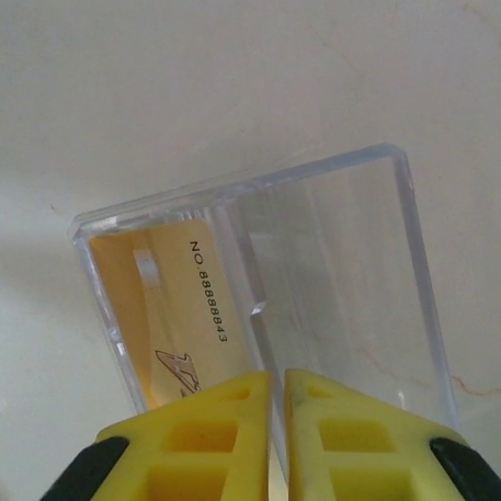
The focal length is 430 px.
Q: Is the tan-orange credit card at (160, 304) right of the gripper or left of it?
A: left
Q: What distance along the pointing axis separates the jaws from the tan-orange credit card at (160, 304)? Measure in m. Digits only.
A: 0.029
